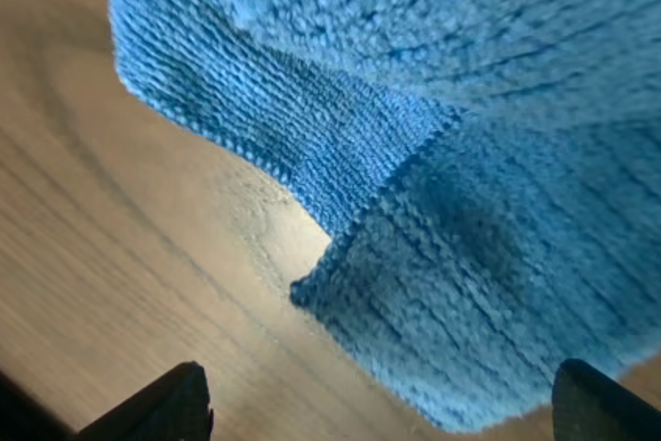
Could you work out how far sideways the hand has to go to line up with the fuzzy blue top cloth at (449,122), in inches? About 0.6 in right, I think.
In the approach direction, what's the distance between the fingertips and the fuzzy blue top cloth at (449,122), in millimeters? Approx. 36 mm.
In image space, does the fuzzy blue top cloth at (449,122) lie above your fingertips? Yes.
